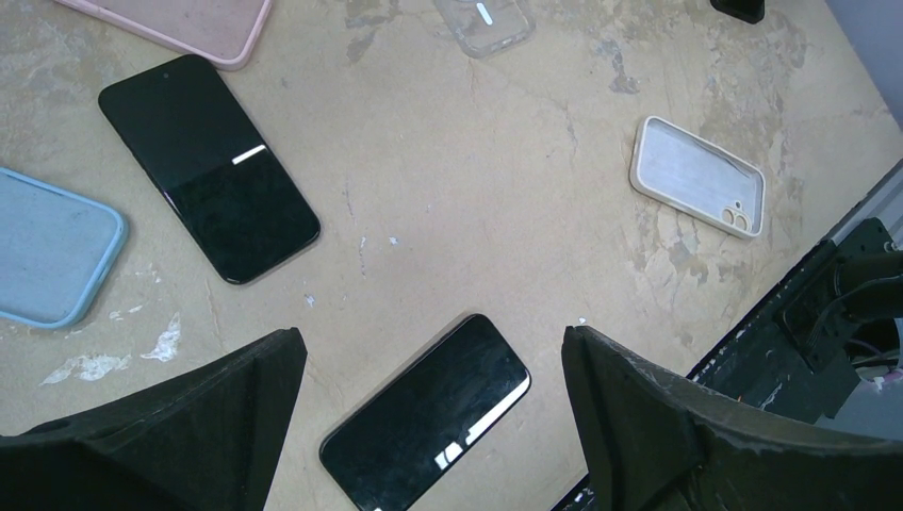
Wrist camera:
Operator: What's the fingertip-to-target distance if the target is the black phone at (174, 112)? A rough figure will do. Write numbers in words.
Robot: ten inches
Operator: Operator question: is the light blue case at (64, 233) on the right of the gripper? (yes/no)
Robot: no
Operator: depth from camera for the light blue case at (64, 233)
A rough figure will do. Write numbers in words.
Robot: ten inches
